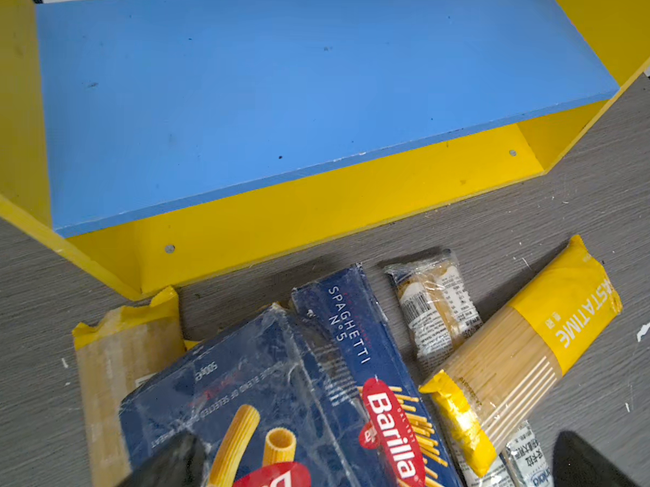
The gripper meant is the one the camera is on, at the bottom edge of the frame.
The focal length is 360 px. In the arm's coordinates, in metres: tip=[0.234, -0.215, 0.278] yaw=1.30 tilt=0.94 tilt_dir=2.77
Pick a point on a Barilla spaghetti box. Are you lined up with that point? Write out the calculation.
Barilla spaghetti box: at (335, 301)
Going straight down, the gripper lands at: (336, 449)
Error right in the picture ≈ -0.001 m
Error up in the picture ≈ 0.108 m
Picture right, in the arm's axes = (cos(yaw), sin(yaw)) = (cos(1.30), sin(1.30)) = (0.267, 0.964)
Picture up, in the arm's axes = (-sin(yaw), cos(yaw)) = (-0.964, 0.267)
Move = error right × picture right + error up × picture up = -0.001 × (0.267, 0.964) + 0.108 × (-0.964, 0.267) = (-0.104, 0.028) m
Goal = tip + move = (0.234, -0.215) + (-0.104, 0.028) = (0.130, -0.187) m
Distance to move = √((-0.104)² + 0.028²) = 0.108 m
Lined up (within 0.02 m)? 0.108 ≥ 0.02, so no
